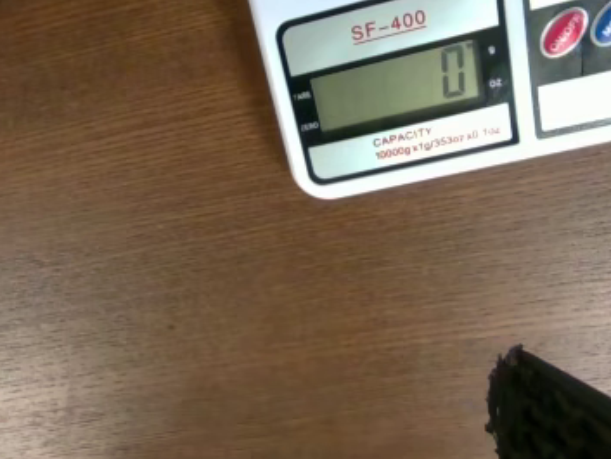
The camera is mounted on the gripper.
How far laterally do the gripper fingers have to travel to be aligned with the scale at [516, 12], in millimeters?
84 mm to the right.
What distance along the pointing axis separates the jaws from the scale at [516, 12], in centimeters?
10.2 cm.
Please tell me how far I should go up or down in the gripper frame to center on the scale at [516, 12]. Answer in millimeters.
43 mm up.
